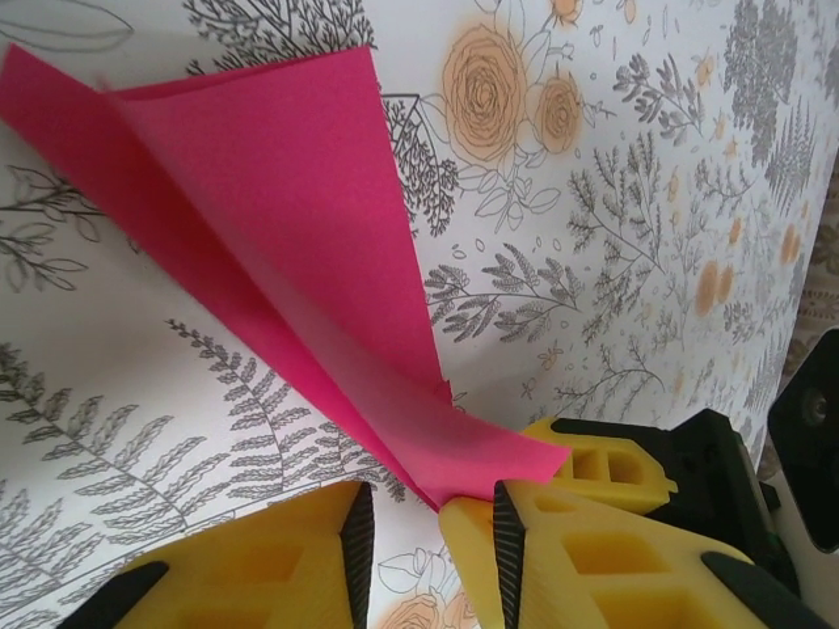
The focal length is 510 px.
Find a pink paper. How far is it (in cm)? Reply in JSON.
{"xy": [290, 216], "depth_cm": 11.8}
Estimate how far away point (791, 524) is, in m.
0.151
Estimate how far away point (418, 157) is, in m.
0.145
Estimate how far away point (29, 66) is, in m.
0.082
